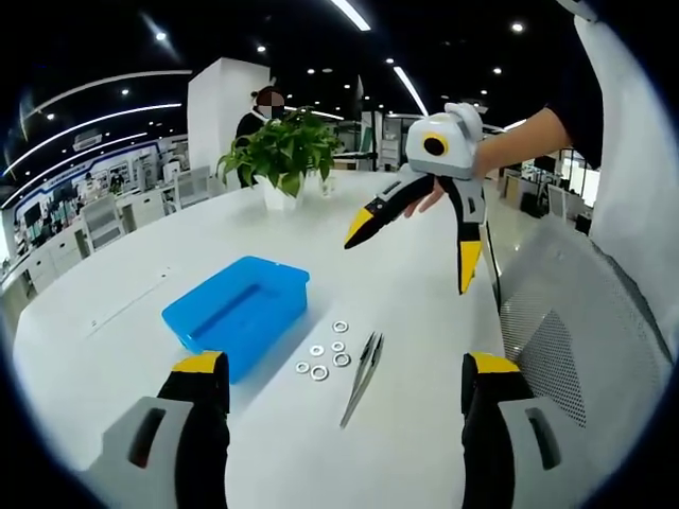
Query: Is the surface at <458, 203> or is the surface at <365, 424> the farther one from the camera?
Result: the surface at <458, 203>
Query: Give the pixel coordinates of any washers.
Result: <319, 351>
Query: Does the surface at <220, 400> appear closer to the camera than the surface at <315, 128> in this picture?
Result: yes
